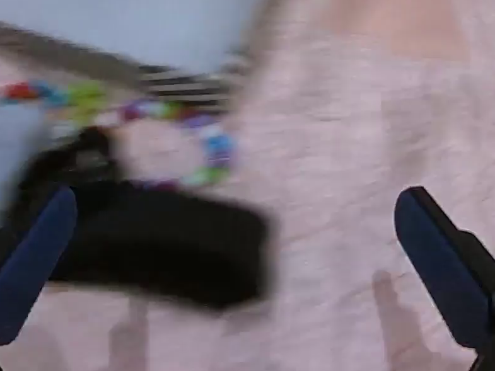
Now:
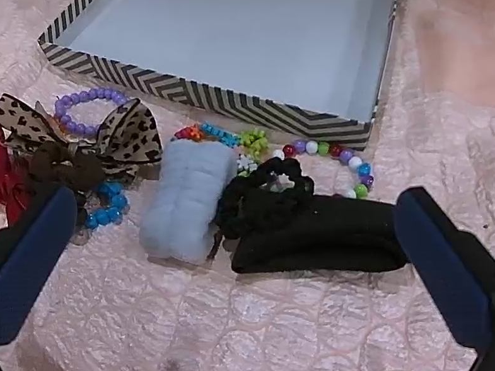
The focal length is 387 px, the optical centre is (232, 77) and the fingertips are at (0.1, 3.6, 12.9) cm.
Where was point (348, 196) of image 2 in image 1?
[183, 186]
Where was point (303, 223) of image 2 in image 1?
[103, 223]
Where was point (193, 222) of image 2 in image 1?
out of view
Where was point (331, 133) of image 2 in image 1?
[177, 91]
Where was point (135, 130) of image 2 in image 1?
out of view
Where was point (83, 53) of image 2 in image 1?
out of view
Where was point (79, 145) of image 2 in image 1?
out of view
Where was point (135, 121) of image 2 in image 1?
out of view
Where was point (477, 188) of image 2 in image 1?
[394, 177]
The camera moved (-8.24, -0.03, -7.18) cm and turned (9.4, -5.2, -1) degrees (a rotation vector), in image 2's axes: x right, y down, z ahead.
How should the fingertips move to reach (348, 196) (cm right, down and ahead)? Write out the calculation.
Match in image 1: (183, 186)
Lens distortion: noticeable, but triangulation still works here
Corrected for the turn = (183, 186) rotated by (-9.4, 5.2, 1) degrees = (214, 257)
Disparity in x = 214 − 348 = -134 px
Pixels from centre = 214 − 232 = -18 px
Depth = (focal length × move right − pixels from centre × move ahead) ÷ disparity = (387 × (-8.24) − (-18) × (-7.18)) ÷ (-134) = (-3188.88 − 129.24) ÷ (-134) = -3318.12 ÷ (-134) = 24.8 cm
Right of the camera ≈ 7.9 cm
Down from the camera ≈ 8.2 cm
From the fingertips = (right, down, depth) − fingertips = (7.9, 8.2, 24.8) − (0.1, 3.6, 12.9) = (7.8, 4.6, 11.9) cm
Between the fingers? no
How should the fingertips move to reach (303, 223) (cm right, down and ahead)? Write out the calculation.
Match in image 1: (103, 223)
Lens distortion: too large to triangulate
Depth by eye ≈ 20.0 cm
Right of the camera ≈ 3.9 cm
Down from the camera ≈ 8.1 cm
From the fingertips = (right, down, depth) − fingertips = (3.9, 8.1, 20.0) − (0.1, 3.6, 12.9) = (3.8, 4.5, 7.1) cm
Between the fingers? no
